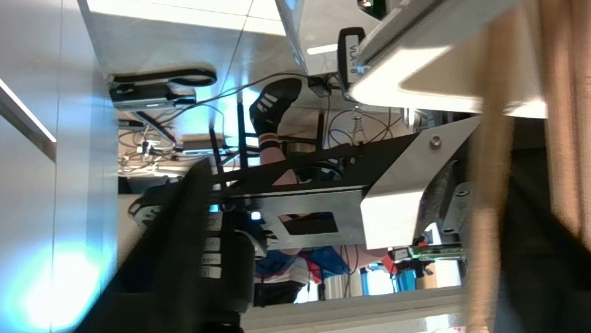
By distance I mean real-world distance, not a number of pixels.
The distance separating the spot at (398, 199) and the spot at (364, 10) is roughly thirty-eight centimetres.
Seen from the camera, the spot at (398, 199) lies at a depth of thirty-four centimetres.
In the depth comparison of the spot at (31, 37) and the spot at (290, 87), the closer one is the spot at (31, 37).
